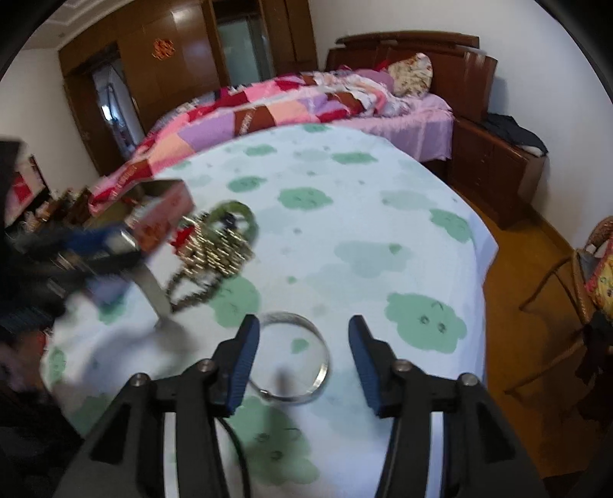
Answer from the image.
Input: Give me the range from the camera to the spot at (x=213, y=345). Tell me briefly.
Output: The camera is 17 centimetres from the spot at (x=213, y=345).
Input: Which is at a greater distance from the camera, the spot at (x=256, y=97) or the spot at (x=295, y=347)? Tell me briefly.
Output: The spot at (x=256, y=97) is the farther one.
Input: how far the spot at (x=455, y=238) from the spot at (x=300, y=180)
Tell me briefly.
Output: Close to 21 centimetres.
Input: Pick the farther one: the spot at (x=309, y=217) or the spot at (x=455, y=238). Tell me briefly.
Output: The spot at (x=309, y=217) is more distant.
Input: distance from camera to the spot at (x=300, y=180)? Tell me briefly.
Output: Estimated at 31 centimetres.
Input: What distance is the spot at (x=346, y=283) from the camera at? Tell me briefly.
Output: I'd say 18 centimetres.
